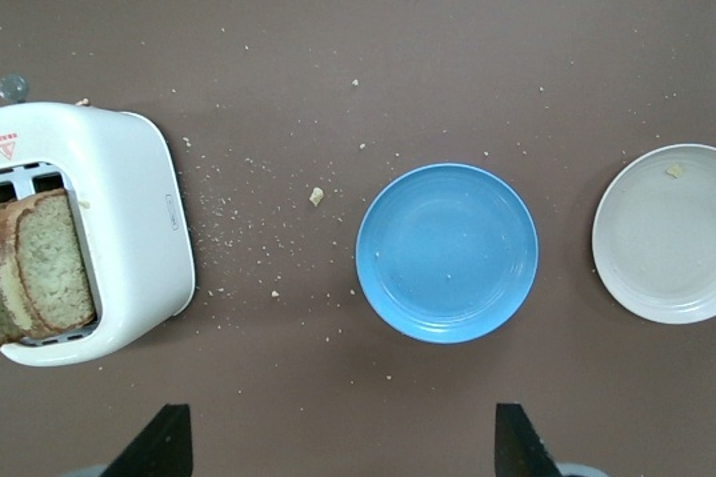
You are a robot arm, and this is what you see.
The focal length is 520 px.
Query: With respect to the gripper's fingertips, which is farther: the blue plate at (x=446, y=247) or the slice?
Result: blue plate
Query: Could you check whether the gripper is right or left of the white toaster in this image?
Result: right
Query: What's the vertical direction in the image for the gripper to retreat from the white toaster?
Result: down
Query: Would the fingertips end up beyond the white toaster if the gripper moved forward exactly 40 cm? Write 1 for yes and 0 for no.
Result: 1
